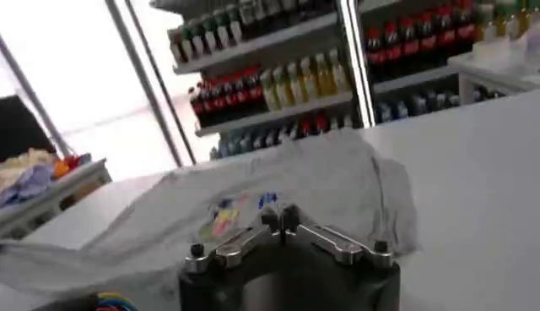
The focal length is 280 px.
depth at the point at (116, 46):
7 ft
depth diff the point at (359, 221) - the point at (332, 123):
-4 ft
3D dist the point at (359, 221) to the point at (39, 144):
6 ft
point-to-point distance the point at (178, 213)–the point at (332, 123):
4 ft
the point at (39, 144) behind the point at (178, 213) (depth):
3 ft
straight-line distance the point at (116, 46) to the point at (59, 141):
4 ft
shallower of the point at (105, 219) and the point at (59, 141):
the point at (105, 219)
